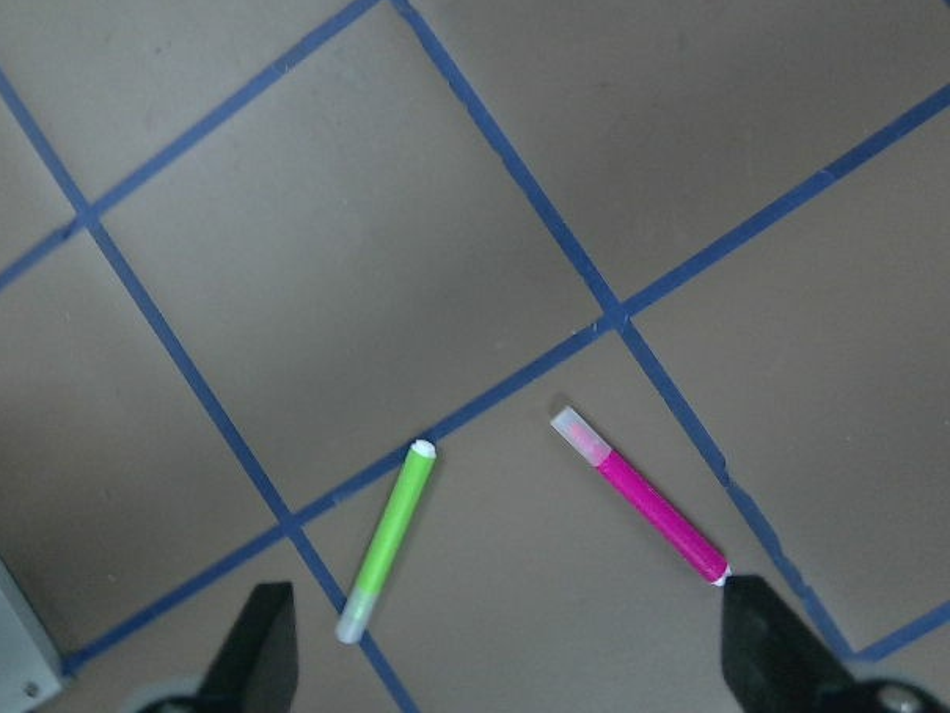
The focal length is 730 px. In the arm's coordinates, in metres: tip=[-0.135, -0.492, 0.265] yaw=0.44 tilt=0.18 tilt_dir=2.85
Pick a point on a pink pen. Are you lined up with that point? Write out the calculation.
Pink pen: at (602, 457)
Going straight down, the gripper lands at: (535, 435)
Error right in the image ≈ 0.038 m
Error up in the image ≈ -0.011 m
Image right, in the arm's axes = (cos(yaw), sin(yaw)) = (cos(0.44), sin(0.44)) = (0.905, 0.426)
Image up, in the arm's axes = (-sin(yaw), cos(yaw)) = (-0.426, 0.905)
Move = error right * image right + error up * image up = 0.038 * (0.905, 0.426) + (-0.011) * (-0.426, 0.905) = (0.039, 0.006) m
Target = tip + move = (-0.135, -0.492) + (0.039, 0.006) = (-0.096, -0.486) m
Distance to move = sqrt(0.039^2 + 0.006^2) = 0.039 m
Lined up (within 0.02 m)? 0.039 >= 0.02, so no
